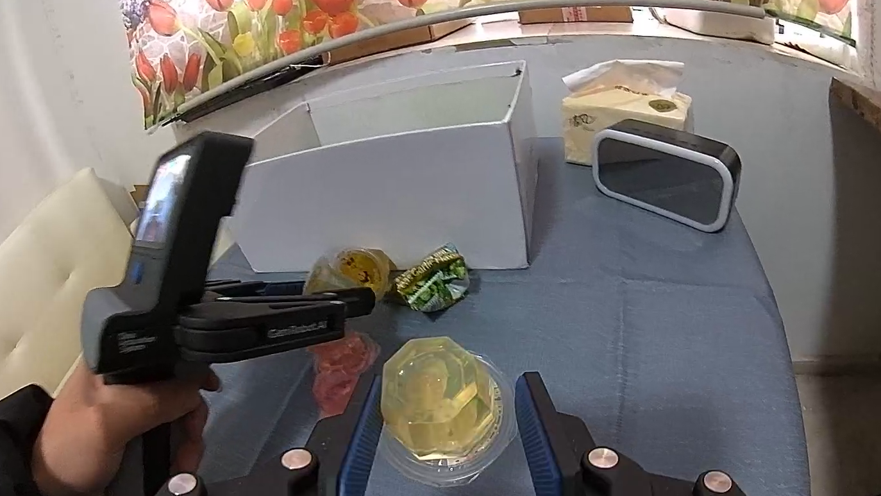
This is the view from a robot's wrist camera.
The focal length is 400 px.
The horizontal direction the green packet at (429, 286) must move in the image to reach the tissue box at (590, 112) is right.
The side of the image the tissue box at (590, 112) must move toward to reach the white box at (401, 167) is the left.
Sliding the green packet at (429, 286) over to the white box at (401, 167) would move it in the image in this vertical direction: up.
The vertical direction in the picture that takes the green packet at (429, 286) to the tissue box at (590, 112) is up.
